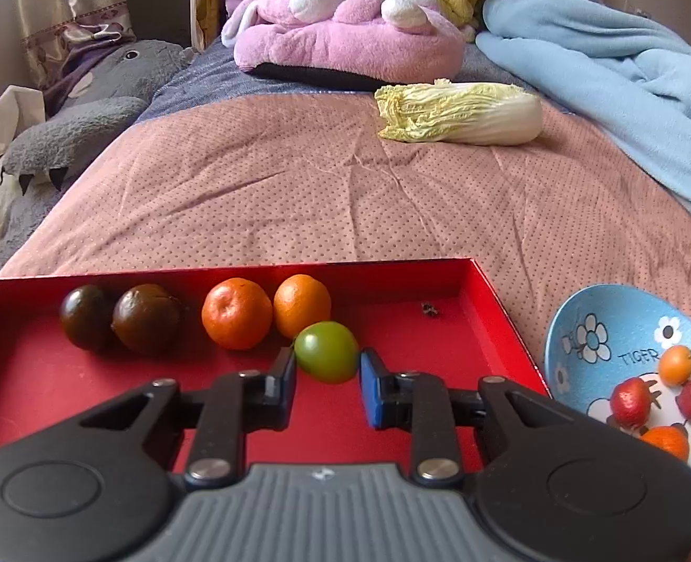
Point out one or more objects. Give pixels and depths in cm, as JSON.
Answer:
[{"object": "red tray", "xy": [35, 375], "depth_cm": 17.4}, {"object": "blue flowered plate", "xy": [598, 317], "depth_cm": 24.7}, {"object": "grey plush", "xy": [72, 122], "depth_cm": 59.1}, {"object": "blue blanket", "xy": [608, 59], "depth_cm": 58.3}, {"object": "napa cabbage", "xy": [464, 114], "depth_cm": 40.1}, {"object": "pink bedspread", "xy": [319, 191], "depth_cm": 33.1}]

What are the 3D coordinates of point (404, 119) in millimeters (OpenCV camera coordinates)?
(70, -185, 420)

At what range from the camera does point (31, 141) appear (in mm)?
539

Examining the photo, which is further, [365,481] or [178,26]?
[178,26]

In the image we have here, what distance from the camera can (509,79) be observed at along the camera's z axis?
707mm

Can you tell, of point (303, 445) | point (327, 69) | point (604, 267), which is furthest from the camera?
point (327, 69)

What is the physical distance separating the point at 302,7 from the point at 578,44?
586 millimetres

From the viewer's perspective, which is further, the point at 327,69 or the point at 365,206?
the point at 327,69

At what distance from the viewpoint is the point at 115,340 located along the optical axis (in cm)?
20.2

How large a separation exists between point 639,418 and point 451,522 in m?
0.214

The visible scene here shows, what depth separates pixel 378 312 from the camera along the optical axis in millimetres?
243

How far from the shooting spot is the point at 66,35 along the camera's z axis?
86.8 centimetres

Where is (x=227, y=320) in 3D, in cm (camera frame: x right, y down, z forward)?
(-6.0, 2.1, 19.3)

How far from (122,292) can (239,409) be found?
6.47 inches

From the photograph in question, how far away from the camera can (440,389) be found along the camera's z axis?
9.5cm

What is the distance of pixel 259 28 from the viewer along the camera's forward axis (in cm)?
49.3

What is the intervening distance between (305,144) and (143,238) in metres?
0.200

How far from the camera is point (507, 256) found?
0.978ft
